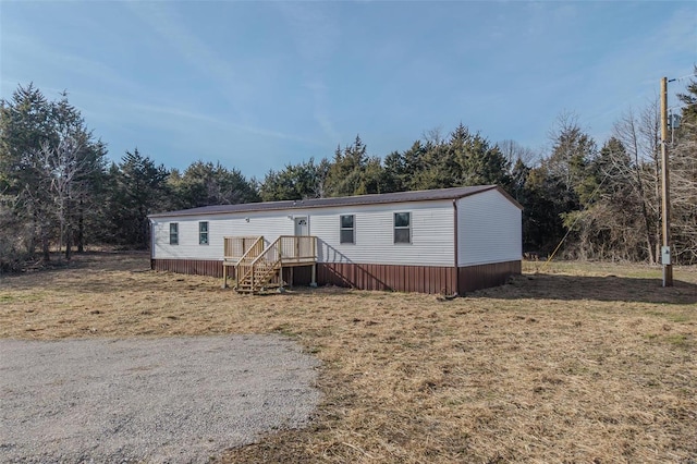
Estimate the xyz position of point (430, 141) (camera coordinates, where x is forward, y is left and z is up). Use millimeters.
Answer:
(34656, -7020, 7764)

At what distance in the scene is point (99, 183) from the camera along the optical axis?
2609cm

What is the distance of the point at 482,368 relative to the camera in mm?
4922

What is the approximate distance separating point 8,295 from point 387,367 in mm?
11856

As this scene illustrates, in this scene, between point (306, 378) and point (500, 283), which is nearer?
point (306, 378)

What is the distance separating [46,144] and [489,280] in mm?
25025

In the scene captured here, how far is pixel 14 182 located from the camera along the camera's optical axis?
22.3 m

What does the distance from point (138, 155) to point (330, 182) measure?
1476cm

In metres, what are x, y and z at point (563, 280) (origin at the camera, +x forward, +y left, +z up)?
(14.31, -7.58, -1.71)

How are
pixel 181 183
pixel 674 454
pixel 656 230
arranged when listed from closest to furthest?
pixel 674 454 → pixel 656 230 → pixel 181 183

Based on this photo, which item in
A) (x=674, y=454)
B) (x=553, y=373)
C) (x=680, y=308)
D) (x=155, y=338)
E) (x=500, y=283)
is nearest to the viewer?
(x=674, y=454)

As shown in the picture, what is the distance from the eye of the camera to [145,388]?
4215mm

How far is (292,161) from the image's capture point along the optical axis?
34.4 meters

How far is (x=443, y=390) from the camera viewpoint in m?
4.19

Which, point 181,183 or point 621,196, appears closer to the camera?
point 621,196

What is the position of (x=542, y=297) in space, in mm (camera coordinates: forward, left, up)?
(10867, -5205, -1764)

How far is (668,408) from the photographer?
3.67m

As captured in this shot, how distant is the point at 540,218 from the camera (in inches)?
1037

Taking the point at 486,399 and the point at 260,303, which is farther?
the point at 260,303

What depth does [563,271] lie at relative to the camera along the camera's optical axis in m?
17.0

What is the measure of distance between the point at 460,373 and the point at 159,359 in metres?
3.82

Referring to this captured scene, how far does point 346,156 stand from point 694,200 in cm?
2318

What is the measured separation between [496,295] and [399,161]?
840 inches
